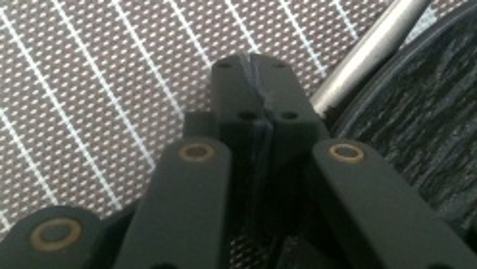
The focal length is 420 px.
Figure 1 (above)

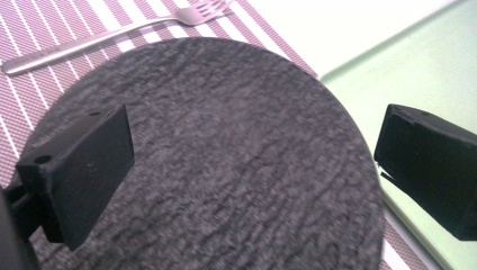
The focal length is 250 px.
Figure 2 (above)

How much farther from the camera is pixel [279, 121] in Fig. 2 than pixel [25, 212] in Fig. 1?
7.7 centimetres

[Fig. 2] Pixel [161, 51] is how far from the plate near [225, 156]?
Approx. 8.8 centimetres

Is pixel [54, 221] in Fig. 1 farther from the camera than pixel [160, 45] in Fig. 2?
No

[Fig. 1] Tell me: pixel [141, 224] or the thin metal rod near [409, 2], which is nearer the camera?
Pixel [141, 224]

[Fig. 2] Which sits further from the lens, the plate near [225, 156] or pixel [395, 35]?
Pixel [395, 35]

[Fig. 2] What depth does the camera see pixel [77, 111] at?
Approx. 14.6 centimetres

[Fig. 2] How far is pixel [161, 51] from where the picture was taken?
Approx. 17.2 centimetres

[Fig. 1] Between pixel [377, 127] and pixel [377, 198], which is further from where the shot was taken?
Pixel [377, 127]

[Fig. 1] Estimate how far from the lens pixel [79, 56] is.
Approx. 10.0 centimetres

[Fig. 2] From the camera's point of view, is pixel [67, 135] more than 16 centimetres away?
No

